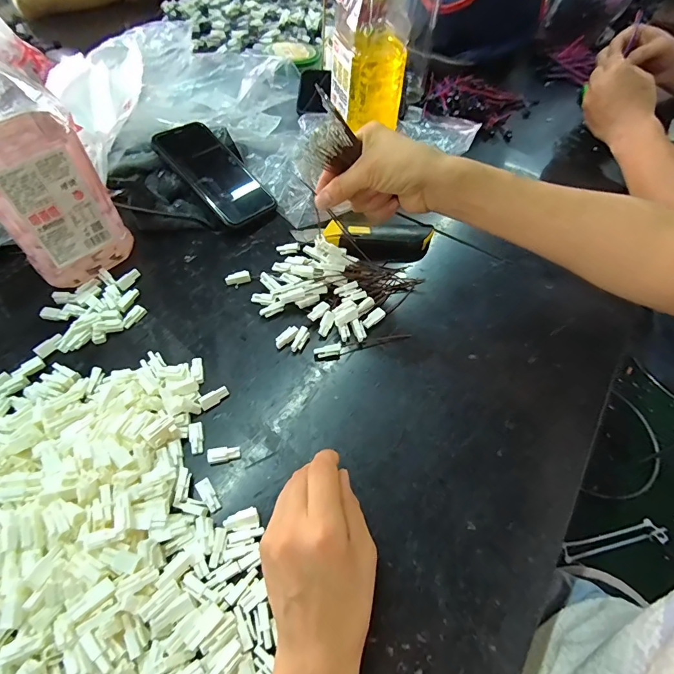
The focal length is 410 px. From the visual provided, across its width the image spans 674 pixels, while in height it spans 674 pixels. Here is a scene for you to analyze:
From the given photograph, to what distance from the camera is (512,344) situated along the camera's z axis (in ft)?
1.31

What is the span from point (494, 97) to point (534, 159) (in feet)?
0.43

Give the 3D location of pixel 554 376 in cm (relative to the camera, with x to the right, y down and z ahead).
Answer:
(20.6, 3.7, 38.4)

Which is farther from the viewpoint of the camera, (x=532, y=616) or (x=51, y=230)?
(x=51, y=230)

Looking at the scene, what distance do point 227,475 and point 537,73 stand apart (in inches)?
33.72

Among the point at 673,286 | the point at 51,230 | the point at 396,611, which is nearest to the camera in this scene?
the point at 396,611

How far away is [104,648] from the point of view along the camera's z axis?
24.0cm

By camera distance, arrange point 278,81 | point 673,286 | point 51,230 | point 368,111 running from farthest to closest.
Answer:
point 278,81 > point 368,111 > point 51,230 > point 673,286

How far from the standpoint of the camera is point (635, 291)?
0.32m

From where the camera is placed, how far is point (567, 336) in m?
0.40

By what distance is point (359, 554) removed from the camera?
10.03 inches

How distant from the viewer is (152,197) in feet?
1.52

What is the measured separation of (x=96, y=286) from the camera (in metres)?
0.42

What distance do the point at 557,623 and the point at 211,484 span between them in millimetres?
336

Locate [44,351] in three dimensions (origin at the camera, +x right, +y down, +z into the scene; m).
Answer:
(-0.271, 0.013, 0.377)

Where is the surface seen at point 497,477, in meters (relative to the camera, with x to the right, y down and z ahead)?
(0.130, 0.114, 0.329)

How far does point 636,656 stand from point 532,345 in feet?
0.80

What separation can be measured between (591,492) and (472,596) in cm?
98.8

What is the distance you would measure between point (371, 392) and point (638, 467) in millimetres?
1045

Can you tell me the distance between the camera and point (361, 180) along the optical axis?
13.49 inches

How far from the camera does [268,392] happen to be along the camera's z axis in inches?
14.43

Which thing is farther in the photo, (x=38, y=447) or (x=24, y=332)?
(x=24, y=332)
